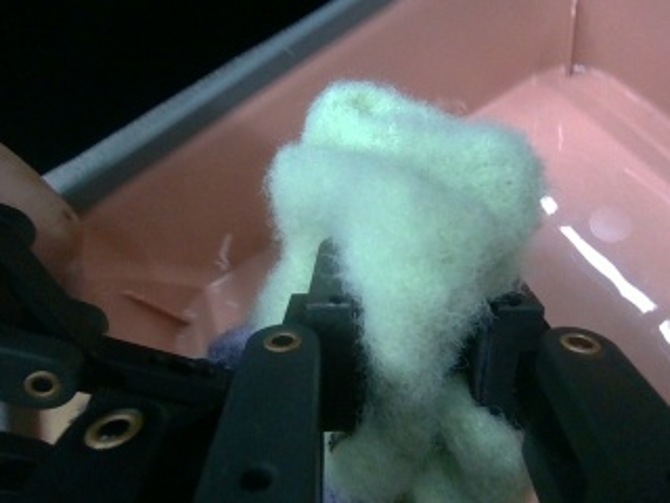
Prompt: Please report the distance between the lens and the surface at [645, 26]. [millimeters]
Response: About 171 mm

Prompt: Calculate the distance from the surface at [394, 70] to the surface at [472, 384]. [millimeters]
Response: About 145 mm

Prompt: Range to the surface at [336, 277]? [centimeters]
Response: About 8.3 cm

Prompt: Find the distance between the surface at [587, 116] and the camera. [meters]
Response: About 0.201 m

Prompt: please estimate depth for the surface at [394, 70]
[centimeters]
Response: About 18.6 cm

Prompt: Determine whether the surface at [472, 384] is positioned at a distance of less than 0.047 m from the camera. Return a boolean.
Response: False

